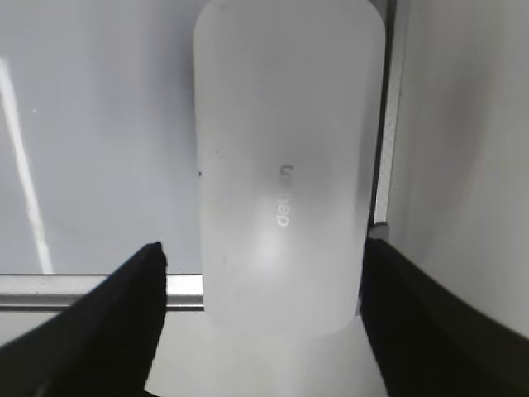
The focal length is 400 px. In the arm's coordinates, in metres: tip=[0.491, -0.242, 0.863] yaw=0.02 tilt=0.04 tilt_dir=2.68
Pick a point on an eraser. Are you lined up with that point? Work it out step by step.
Eraser: pixel (281, 165)
Spot straight below the gripper: (264, 210)
Offset right in the picture ≈ 0.006 m
Offset up in the picture ≈ 0.017 m
Picture right, in the arm's axes = (cos(yaw), sin(yaw)) = (cos(0.02), sin(0.02)) = (1.000, 0.020)
Picture up, in the arm's axes = (-sin(yaw), cos(yaw)) = (-0.020, 1.000)
Move = offset right * picture right + offset up * picture up = 0.006 * (1.000, 0.020) + 0.017 * (-0.020, 1.000) = (0.006, 0.017) m
Goal = tip + move = (0.491, -0.242) + (0.006, 0.017) = (0.497, -0.225) m
Distance to move = sqrt(0.006^2 + 0.017^2) = 0.018 m
Lined up (within 0.02 m)? 0.018 < 0.02, so yes
